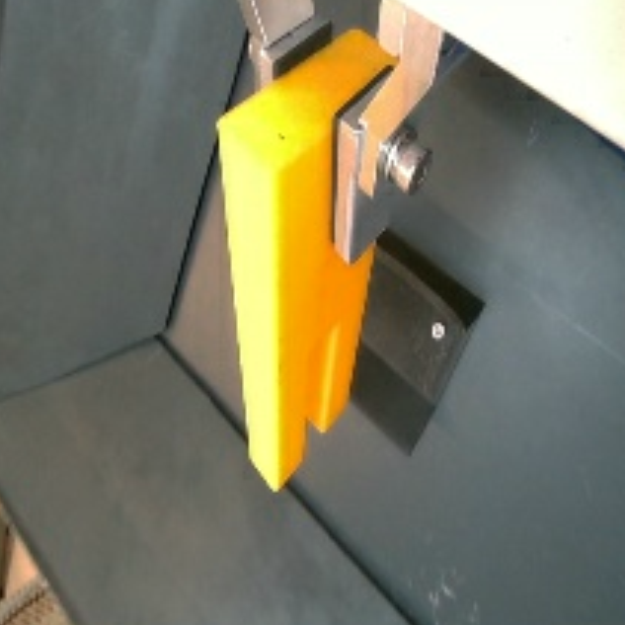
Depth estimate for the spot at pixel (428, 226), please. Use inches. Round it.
15 in.
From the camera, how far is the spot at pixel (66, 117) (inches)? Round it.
17 in.
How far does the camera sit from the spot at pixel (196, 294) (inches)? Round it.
20 in.
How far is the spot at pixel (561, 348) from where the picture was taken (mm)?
347 mm.
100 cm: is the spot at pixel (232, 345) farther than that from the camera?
No.
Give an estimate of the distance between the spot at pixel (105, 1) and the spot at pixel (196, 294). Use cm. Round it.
23 cm.
